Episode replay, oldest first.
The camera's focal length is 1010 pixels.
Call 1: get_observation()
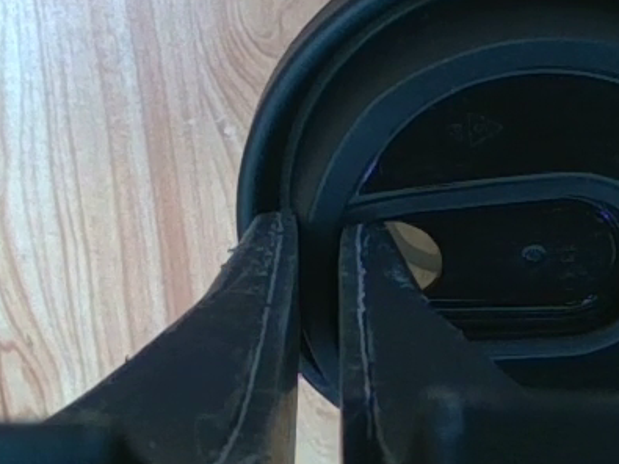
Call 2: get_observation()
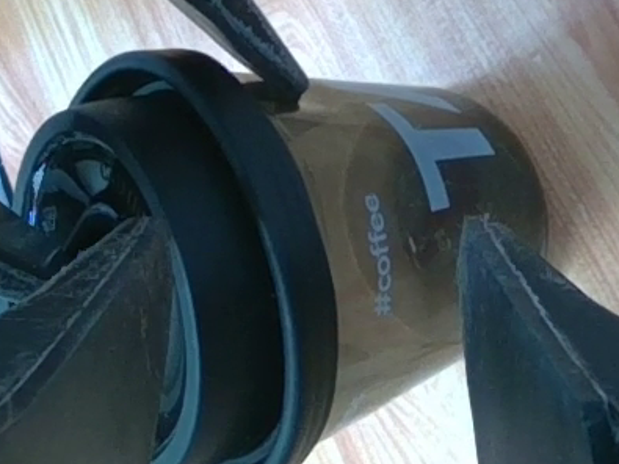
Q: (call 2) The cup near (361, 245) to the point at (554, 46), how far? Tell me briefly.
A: Around 0.089 m.
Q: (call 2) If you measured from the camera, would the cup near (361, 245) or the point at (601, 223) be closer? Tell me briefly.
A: Looks like the cup near (361, 245).
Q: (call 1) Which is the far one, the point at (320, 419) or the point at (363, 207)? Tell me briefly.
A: It's the point at (320, 419).
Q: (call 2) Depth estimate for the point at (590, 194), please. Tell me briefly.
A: Depth: 0.234 m.
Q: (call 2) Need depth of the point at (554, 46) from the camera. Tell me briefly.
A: It's about 0.234 m away.
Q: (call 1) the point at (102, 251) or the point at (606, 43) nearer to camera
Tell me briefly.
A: Closer: the point at (606, 43)
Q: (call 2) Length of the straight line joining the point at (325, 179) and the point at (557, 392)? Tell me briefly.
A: Approximately 0.091 m.
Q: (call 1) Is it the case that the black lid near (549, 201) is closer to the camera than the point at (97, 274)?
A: yes
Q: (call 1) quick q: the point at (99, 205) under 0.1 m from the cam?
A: no
